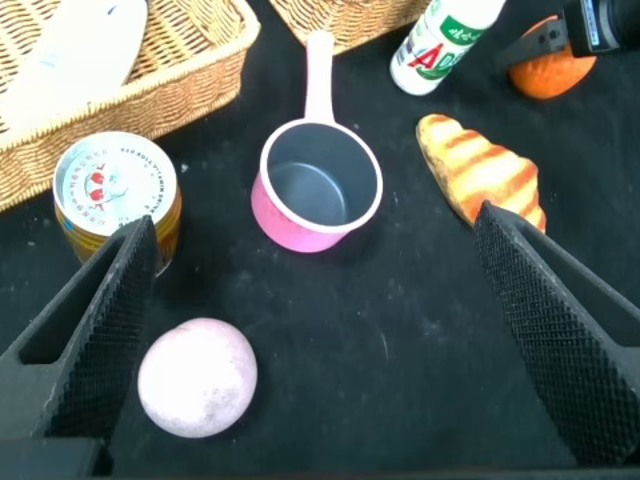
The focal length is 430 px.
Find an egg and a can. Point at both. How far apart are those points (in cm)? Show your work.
Egg: at (199, 364), depth ≈ 23.7 cm
Can: at (116, 186), depth ≈ 22.1 cm
Offset in the image plane ≈ 10.4 cm
Depth offset = 23.7 - 22.1 = 1.6 cm
Distance = √(offset in the image plane² + depth offset²) = √(10.4² + 1.6²) = 10.5 cm
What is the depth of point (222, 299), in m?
0.302
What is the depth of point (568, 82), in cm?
42.8
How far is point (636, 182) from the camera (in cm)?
46.3
